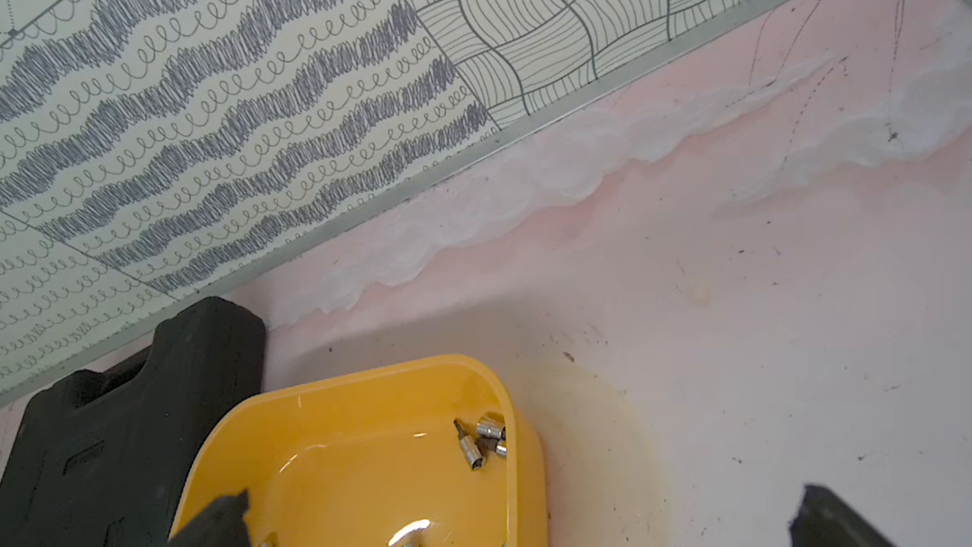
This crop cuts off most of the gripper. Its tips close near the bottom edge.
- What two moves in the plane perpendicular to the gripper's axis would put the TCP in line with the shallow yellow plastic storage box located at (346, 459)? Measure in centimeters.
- 11.9 cm to the left and 24.8 cm down
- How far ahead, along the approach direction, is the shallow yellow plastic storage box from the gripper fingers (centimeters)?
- Roughly 21.9 cm
